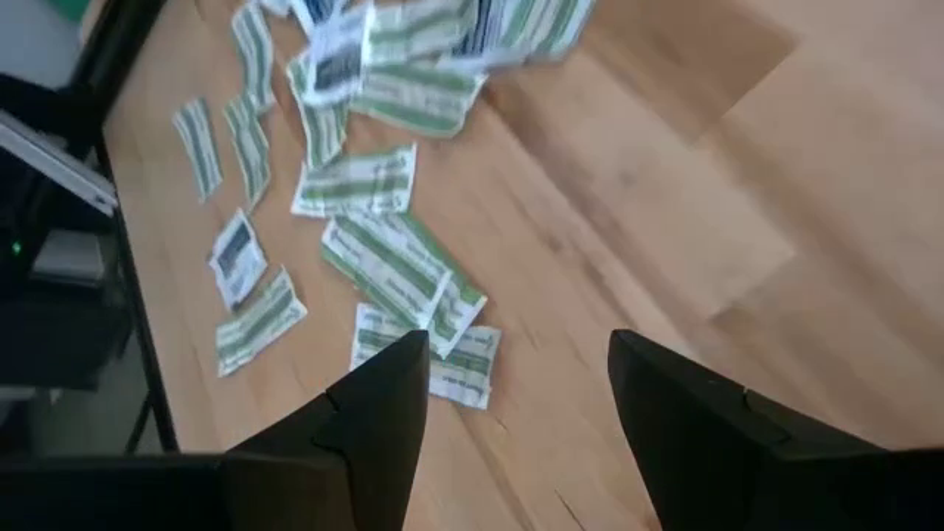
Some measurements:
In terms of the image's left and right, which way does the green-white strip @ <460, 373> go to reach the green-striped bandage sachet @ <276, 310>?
Left
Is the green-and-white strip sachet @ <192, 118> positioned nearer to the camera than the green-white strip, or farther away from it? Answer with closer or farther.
Farther
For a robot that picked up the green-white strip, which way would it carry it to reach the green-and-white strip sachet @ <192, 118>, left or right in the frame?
Left
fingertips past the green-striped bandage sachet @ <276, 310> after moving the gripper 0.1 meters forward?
Nope
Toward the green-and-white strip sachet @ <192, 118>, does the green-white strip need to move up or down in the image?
Up
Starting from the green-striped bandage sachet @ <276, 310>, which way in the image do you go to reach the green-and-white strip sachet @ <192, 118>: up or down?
Up
